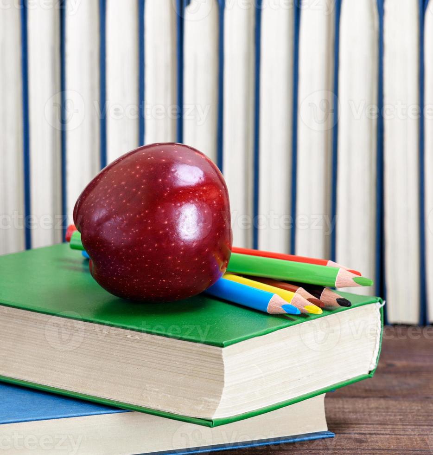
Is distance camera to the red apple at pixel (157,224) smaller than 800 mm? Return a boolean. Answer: true
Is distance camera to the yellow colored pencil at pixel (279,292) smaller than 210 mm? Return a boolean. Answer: false
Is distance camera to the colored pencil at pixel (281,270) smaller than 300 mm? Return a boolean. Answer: false
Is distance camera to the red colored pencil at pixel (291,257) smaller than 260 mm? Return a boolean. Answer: false
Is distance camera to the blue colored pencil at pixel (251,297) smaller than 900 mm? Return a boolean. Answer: true
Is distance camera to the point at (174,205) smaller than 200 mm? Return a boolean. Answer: false
